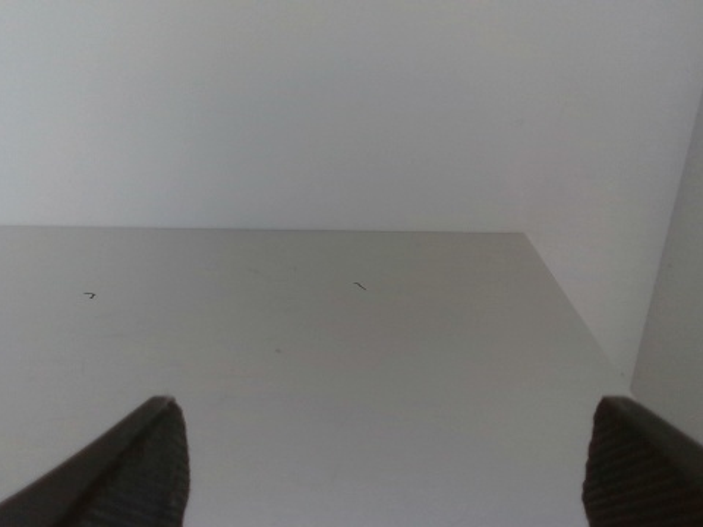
> need distance point (444, 397) to point (176, 325)
Options: 0.364 meters | 0.206 meters
0.206 meters
> Which of point (444, 397) and point (233, 25) is the camera farther from?
Options: point (233, 25) | point (444, 397)
point (233, 25)
> Need depth of point (640, 224) from the camera.
Options: 0.672 meters | 0.449 meters
0.672 meters
> What's the z-distance of point (176, 325) from the camera?
Options: 0.261 meters | 0.495 meters
0.495 meters
> From this vantage point, how far off is point (453, 230)?
Options: 0.311 meters | 0.672 meters
0.672 meters
> distance from camera to point (532, 300)?
Options: 0.548 meters | 1.177 meters
0.548 meters
> Compute the depth of point (589, 44) in camera coordinates.
Options: 1.293 meters | 0.591 meters
0.591 meters
> how far is point (589, 44) from point (532, 300) in real life
Options: 0.405 meters | 0.238 meters
0.238 meters
